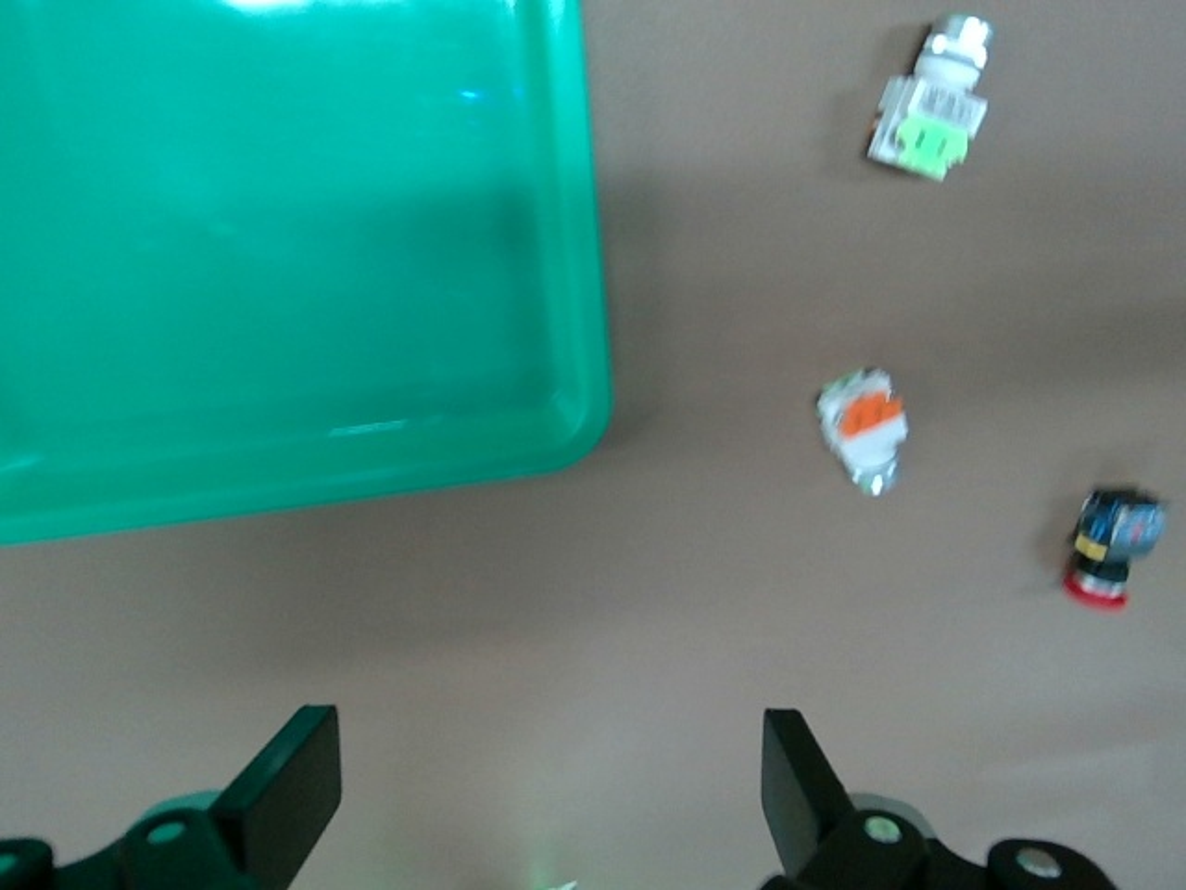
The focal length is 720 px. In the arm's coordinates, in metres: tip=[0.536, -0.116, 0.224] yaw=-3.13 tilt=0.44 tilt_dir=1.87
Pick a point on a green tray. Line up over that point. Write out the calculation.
Green tray: at (302, 267)
Where the gripper would land: (516, 359)
Offset right in the picture: about -0.094 m
Offset up in the picture: about 0.051 m
Picture right, in the arm's axes = (cos(yaw), sin(yaw)) = (cos(-3.13), sin(-3.13)) = (-1.000, -0.012)
Picture up, in the arm's axes = (-sin(yaw), cos(yaw)) = (0.012, -1.000)
Move = offset right * picture right + offset up * picture up = -0.094 * (-1.000, -0.012) + 0.051 * (0.012, -1.000) = (0.095, -0.050) m
Goal = tip + move = (0.536, -0.116) + (0.095, -0.050) = (0.631, -0.166) m
Length of the move = sqrt(0.095^2 + (-0.050)^2) = 0.107 m
Lined up before moving (within 0.02 m)? 0.107 >= 0.02, so no
